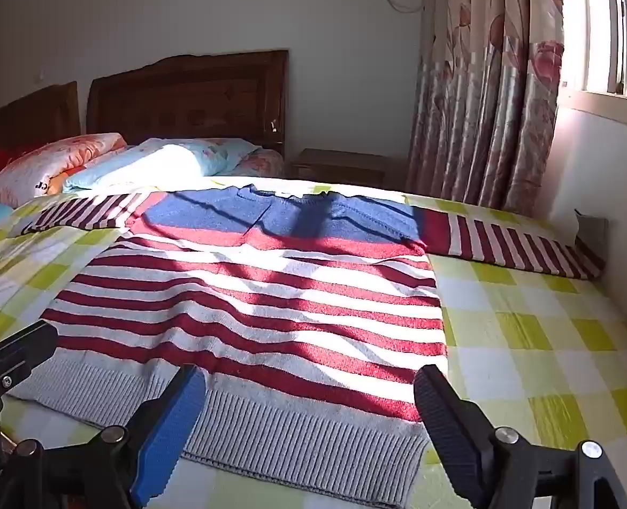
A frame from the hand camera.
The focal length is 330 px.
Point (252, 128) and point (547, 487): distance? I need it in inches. 76.4 inches
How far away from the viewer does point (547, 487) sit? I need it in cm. 4.8 centimetres
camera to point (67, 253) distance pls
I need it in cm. 35.6 centimetres
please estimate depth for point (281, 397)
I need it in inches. 7.7 inches
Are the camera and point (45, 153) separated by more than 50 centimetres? yes
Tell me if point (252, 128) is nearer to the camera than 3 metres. yes
